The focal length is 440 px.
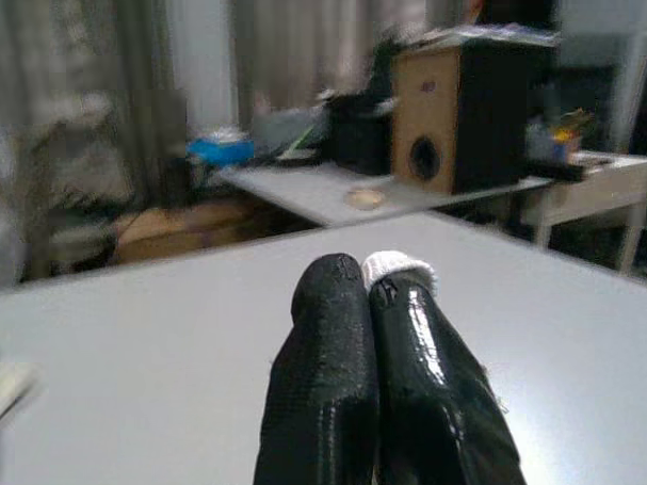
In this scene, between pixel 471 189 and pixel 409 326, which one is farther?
pixel 471 189

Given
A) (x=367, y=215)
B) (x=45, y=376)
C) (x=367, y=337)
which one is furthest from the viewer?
(x=367, y=215)

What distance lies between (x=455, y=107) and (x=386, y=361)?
89.4 centimetres

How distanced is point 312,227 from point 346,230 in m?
0.099

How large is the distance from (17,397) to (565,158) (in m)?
1.198

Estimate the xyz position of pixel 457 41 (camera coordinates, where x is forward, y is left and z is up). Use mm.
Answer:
(855, -268, 401)

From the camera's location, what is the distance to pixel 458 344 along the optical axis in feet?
0.223

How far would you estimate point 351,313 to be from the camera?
72 millimetres

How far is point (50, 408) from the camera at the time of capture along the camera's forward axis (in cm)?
35.3

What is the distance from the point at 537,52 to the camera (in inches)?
36.01

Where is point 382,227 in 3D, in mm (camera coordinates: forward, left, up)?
(794, -108, 27)

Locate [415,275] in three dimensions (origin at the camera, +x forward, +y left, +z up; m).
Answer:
(0.086, -0.018, -0.007)

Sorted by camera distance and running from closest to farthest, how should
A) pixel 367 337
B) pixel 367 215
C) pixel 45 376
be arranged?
pixel 367 337
pixel 45 376
pixel 367 215

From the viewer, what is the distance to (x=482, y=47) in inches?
33.37

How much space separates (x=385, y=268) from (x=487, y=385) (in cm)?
3.1

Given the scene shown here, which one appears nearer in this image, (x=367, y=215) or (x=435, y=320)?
(x=435, y=320)

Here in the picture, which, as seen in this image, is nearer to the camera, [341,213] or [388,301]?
[388,301]

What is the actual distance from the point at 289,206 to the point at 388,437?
2.822 feet

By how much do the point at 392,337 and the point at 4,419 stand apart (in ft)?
1.283

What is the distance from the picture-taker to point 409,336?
0.068 m

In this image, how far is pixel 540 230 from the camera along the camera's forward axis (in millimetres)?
1102

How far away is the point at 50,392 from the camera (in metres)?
0.371

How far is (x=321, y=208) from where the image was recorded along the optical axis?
898 millimetres
